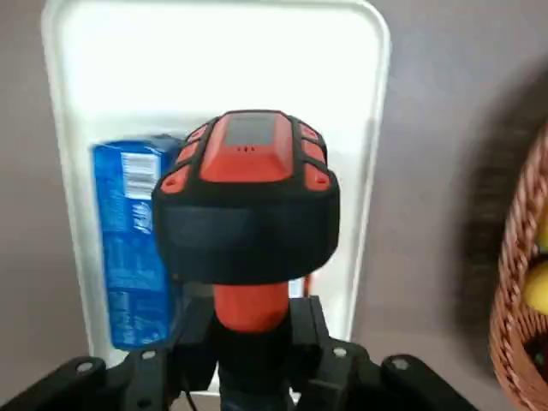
Prompt: Please tell me the depth of the Oreo cookies located at x=128, y=247 as seen from the camera.
(A) 14.6cm (B) 25.0cm (C) 8.5cm (D) 43.0cm
Response: (B)

Prompt: Compute the depth of the tray located at x=213, y=69 in camera coordinates.
(A) 14.8cm (B) 26.3cm
Response: (B)

Prompt: Estimate the distance between the camera and the barcode scanner located at x=247, y=200.
(A) 8.5cm (B) 29.6cm (C) 15.9cm (D) 4.6cm
Response: (A)

Prompt: What is the depth value of the spot at x=432, y=362?
(A) 64.4cm (B) 124.0cm (C) 33.5cm
Response: (C)

Prompt: Please compute the straight-line distance between the barcode scanner located at x=247, y=200 and the Oreo cookies located at x=128, y=247.
(A) 28.9cm (B) 19.8cm
Response: (B)

Prompt: What's nearer the camera in this picture, the spot at x=62, y=391 or the spot at x=21, y=49?
(A) the spot at x=62, y=391 (B) the spot at x=21, y=49
Response: (A)

